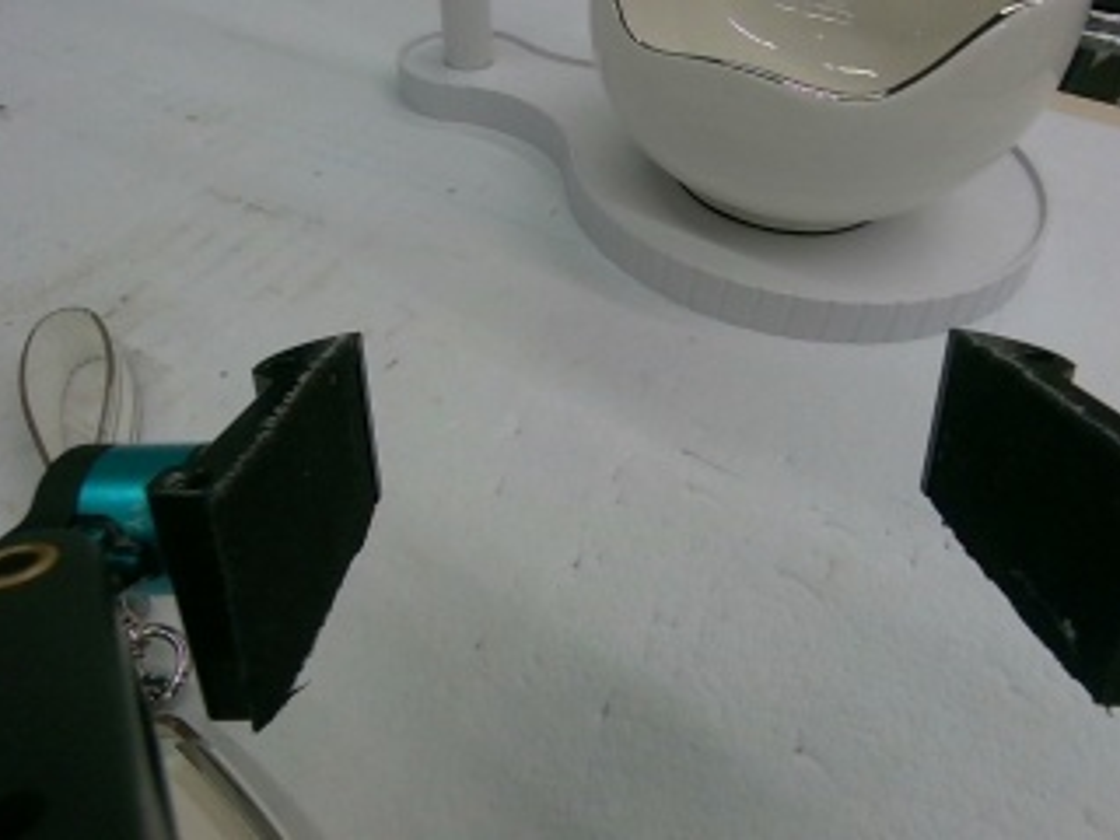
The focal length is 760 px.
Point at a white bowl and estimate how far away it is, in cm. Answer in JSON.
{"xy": [820, 110], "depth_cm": 17.9}
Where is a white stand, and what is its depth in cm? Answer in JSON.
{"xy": [904, 278], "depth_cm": 22.1}
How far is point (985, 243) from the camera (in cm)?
23.9
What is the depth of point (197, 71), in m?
0.32
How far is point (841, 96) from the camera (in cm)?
17.6
